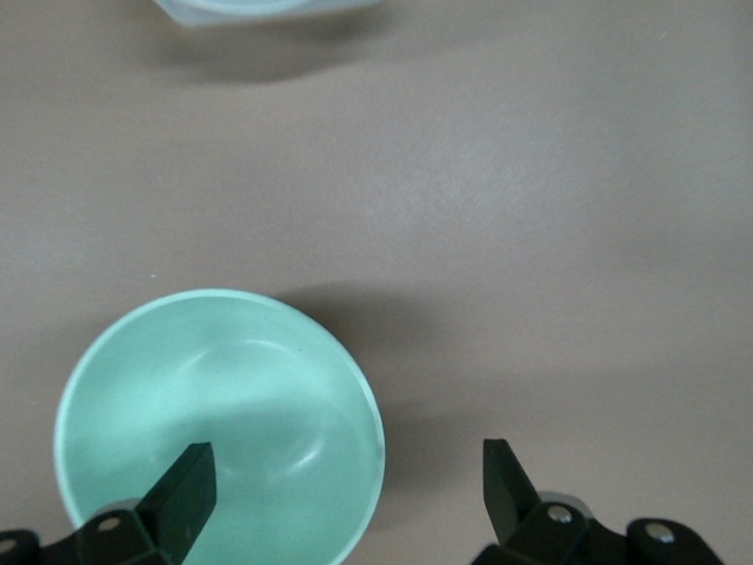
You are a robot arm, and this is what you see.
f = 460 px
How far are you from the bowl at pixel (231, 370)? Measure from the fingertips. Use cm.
Distance is 9.0 centimetres.
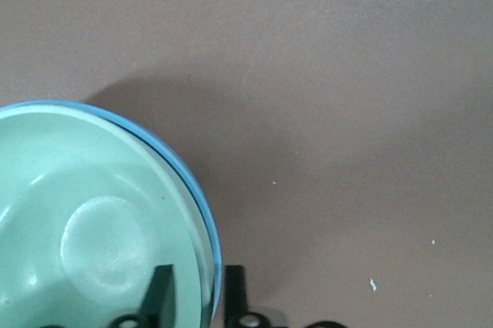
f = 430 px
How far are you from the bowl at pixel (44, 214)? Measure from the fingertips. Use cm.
Distance is 9.0 centimetres.
